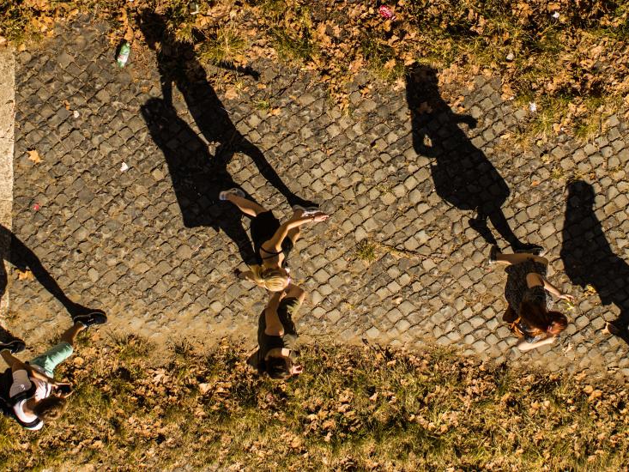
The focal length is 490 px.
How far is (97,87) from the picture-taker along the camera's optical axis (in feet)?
20.1

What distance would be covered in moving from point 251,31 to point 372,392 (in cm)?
495

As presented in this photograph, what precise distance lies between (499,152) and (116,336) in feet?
18.2

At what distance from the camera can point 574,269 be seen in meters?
6.30

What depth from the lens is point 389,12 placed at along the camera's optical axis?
6035mm

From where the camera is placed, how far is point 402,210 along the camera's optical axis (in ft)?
20.6

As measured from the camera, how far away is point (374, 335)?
21.4 ft

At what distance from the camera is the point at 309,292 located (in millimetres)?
6439

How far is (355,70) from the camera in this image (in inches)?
241

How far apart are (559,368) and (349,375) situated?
2.88 metres

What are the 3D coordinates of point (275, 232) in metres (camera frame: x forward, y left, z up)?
(5.64, 0.45, 0.03)

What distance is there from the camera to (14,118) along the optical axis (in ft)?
20.1

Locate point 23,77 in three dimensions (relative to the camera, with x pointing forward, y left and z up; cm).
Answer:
(611, 357, 195)

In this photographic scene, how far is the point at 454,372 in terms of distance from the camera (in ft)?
21.6

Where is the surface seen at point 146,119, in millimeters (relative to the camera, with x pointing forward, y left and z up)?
(6159, 2098, 1454)

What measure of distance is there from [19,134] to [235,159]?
2673 millimetres

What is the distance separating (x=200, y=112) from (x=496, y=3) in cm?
395

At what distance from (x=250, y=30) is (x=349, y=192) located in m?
2.36
